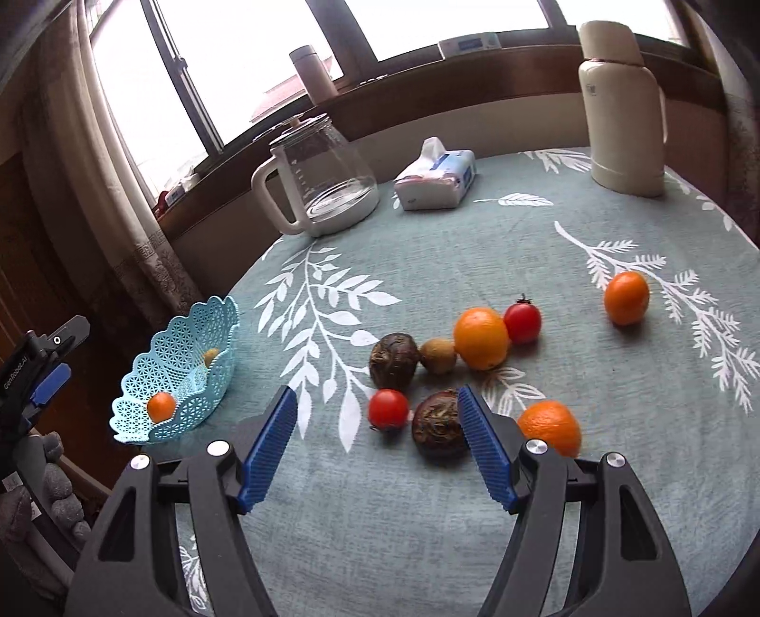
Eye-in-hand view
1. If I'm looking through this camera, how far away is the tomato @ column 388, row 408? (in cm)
17.6 centimeters
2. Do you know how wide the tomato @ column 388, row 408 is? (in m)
0.027 meters
